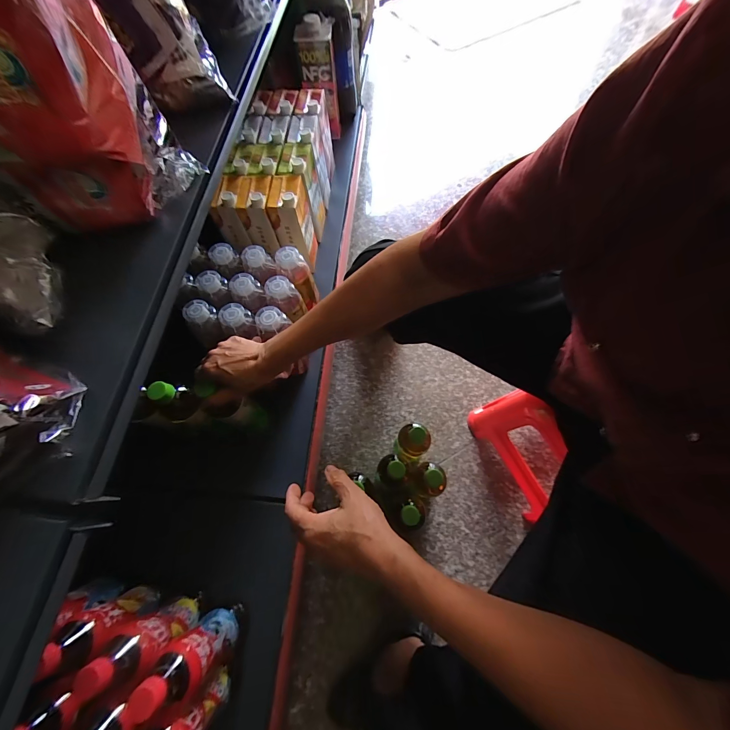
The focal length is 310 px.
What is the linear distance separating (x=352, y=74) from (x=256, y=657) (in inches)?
61.13

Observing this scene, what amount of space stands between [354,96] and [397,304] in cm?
103.3

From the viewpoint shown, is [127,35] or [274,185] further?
[274,185]

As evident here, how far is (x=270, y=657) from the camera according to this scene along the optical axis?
64.6 centimetres

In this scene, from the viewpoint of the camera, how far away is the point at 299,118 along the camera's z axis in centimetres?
75.0

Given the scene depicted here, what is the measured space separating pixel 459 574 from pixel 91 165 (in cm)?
85.9

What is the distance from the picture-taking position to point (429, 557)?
68.4cm

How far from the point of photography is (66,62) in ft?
0.715

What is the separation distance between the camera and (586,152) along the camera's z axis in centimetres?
18.8

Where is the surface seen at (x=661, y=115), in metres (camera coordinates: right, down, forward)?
(0.153, -0.129, 0.161)

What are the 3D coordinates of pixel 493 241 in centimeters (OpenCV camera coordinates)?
(10.4, -10.0, 25.2)

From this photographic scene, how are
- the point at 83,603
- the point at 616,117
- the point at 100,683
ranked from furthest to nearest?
1. the point at 83,603
2. the point at 100,683
3. the point at 616,117

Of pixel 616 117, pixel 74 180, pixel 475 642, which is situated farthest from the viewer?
pixel 74 180

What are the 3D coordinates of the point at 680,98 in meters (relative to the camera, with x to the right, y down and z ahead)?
(0.156, -0.132, 0.154)

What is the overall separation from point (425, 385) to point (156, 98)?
2.367 ft

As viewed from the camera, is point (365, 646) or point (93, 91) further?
point (365, 646)

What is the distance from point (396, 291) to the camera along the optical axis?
36.4 cm

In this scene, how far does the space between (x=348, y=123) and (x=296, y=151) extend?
496mm

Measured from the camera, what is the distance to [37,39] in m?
0.202

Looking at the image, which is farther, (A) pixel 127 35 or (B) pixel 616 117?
(A) pixel 127 35

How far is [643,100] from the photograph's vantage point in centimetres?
16.1

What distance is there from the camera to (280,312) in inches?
21.90

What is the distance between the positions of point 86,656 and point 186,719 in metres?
0.159
